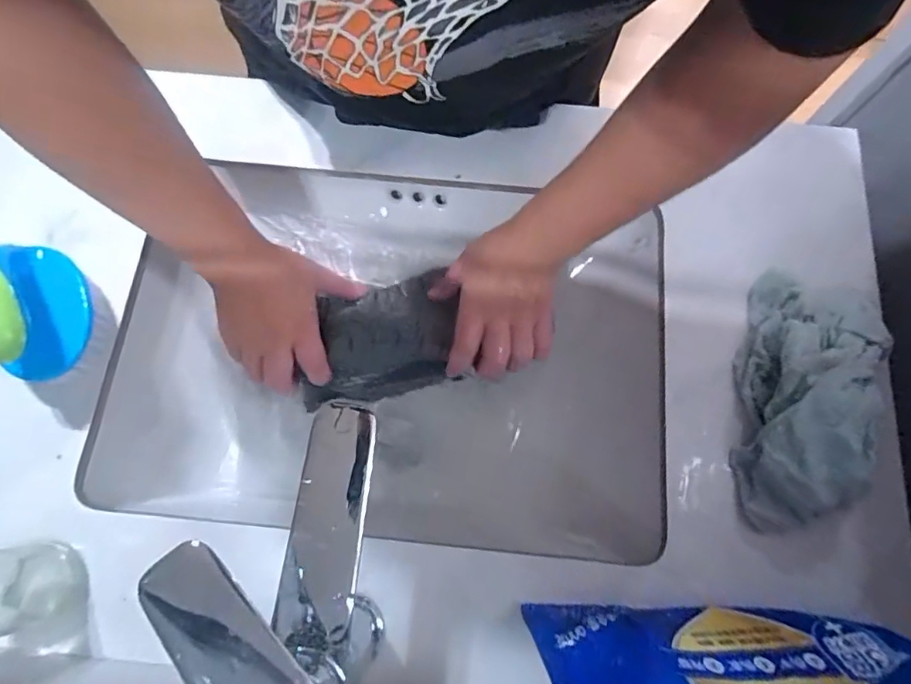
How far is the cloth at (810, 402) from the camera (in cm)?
38.2
